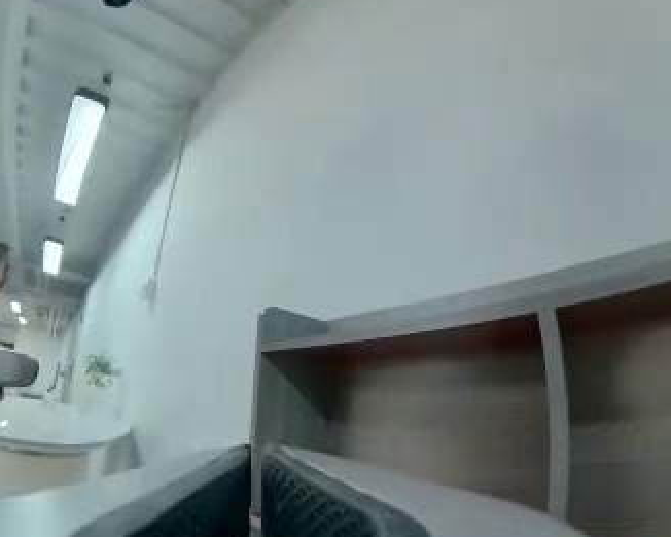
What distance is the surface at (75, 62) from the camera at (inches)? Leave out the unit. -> 47.8
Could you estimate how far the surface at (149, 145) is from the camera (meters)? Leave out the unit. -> 1.875
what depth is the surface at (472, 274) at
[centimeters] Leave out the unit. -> 37.1
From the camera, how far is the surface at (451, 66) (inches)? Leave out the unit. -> 19.0
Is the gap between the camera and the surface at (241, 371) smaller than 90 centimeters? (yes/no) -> Yes.
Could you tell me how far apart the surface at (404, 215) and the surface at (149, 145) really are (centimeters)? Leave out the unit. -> 213.2
